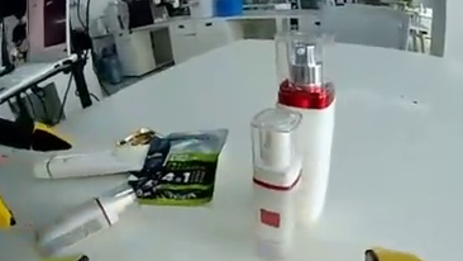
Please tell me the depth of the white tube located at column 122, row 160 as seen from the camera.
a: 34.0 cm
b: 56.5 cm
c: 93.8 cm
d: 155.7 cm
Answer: a
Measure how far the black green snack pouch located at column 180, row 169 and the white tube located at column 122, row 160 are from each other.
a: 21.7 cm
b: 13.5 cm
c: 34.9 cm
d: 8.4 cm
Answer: d
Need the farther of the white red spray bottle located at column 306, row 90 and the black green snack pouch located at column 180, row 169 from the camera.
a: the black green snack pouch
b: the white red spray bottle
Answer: a
